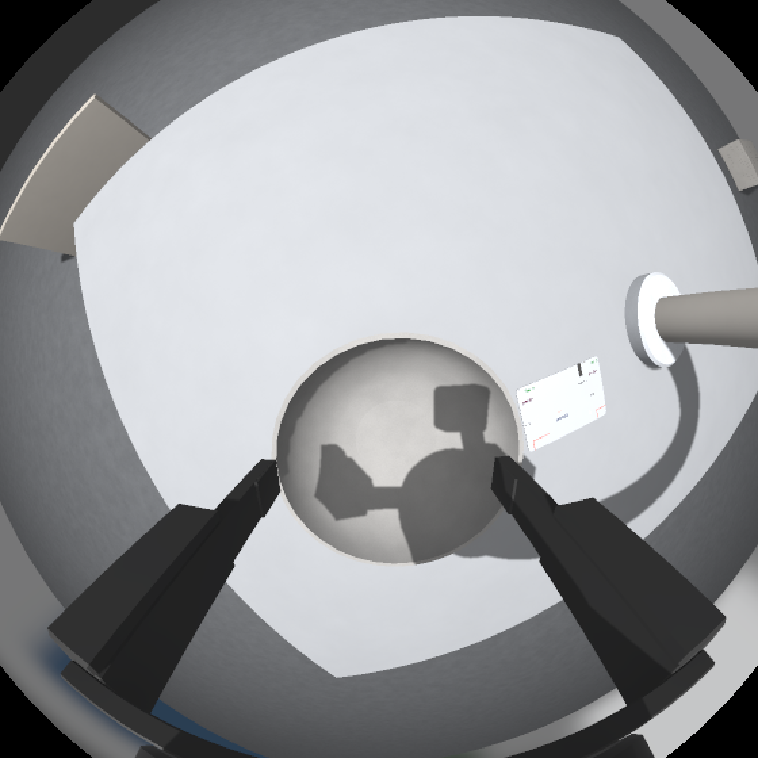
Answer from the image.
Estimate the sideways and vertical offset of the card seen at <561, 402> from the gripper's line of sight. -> right: 5.6 inches / up: 0.6 inches
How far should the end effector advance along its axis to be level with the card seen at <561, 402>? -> 3.2 inches
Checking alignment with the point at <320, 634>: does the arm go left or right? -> left
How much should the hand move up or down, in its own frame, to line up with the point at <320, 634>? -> down: 10.0 inches
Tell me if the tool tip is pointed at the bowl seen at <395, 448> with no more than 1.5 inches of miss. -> yes
